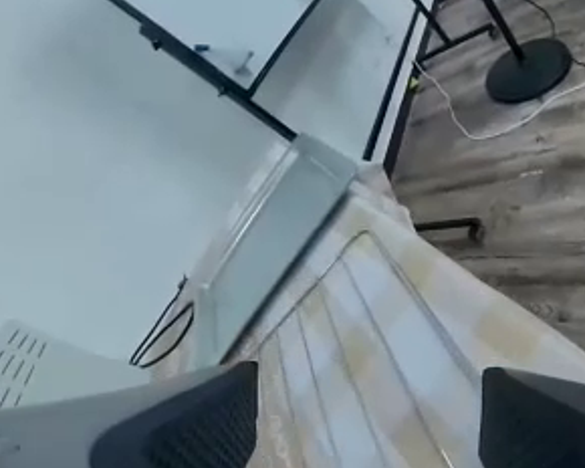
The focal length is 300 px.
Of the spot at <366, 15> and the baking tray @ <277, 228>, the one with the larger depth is the spot at <366, 15>.
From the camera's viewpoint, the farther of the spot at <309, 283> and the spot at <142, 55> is the spot at <142, 55>.
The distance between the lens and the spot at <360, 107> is 138.9 cm.
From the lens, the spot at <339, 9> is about 136.2 cm away.
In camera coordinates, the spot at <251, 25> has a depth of 78.0 cm.
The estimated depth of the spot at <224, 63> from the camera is 74.3 cm.
